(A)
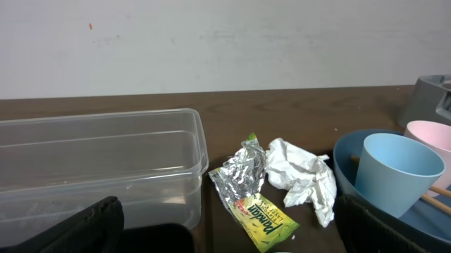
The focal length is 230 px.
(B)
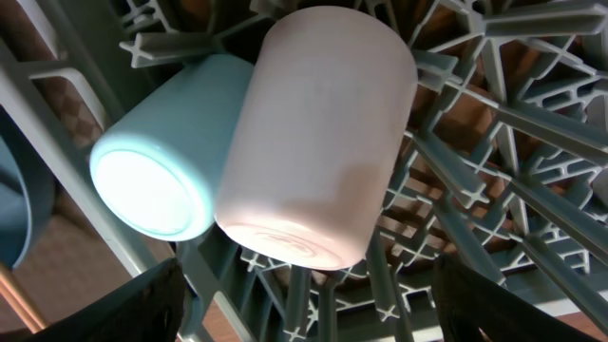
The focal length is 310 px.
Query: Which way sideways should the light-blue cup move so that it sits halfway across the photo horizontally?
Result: Right.
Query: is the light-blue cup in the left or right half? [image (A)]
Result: Right.
